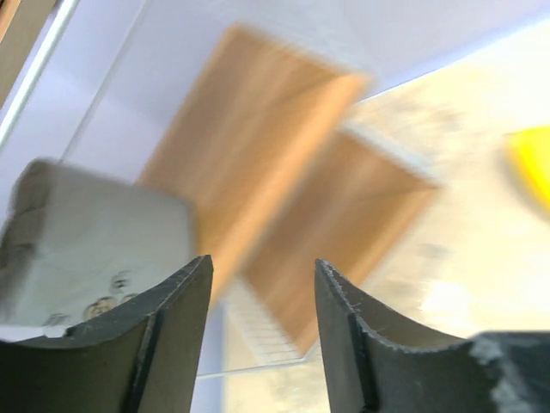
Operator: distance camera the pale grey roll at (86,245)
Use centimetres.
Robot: about 20.8 centimetres
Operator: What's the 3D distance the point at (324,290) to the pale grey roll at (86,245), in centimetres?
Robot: about 16.6 centimetres
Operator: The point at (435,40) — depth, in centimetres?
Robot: about 42.9 centimetres
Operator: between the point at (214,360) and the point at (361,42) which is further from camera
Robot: the point at (214,360)
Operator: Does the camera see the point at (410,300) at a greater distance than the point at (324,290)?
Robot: yes
